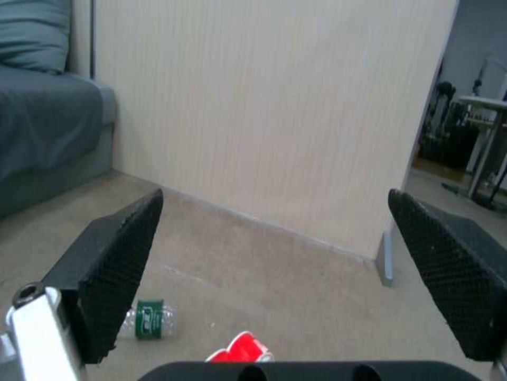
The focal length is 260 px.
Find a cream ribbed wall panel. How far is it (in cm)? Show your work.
Pixel: (264, 116)
Endpoints: (118, 129), (418, 129)
Span in the image = 418 - 118 = 300 px
Real span ≈ 125.9 cm
Depth = focal length · real span / span in the image = 260 · 125.9 / 300 = 109.1 cm
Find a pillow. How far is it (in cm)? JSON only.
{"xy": [34, 32], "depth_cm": 94.4}
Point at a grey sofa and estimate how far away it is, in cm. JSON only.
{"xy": [47, 133], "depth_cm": 81.1}
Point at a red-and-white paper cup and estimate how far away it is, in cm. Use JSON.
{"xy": [243, 348], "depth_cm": 53.7}
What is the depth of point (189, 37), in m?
1.028
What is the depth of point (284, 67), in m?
0.991
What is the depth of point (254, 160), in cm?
110.9
